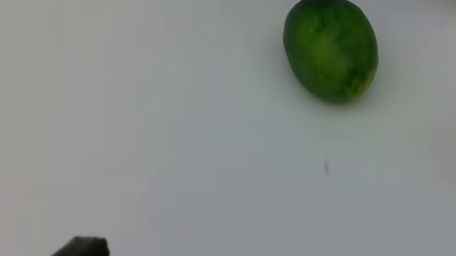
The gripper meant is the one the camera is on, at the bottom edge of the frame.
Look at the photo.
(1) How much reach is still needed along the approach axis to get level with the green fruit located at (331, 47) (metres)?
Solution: Roughly 0.300 metres.
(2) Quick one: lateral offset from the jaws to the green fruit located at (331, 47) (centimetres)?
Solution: 3.1 centimetres to the right.
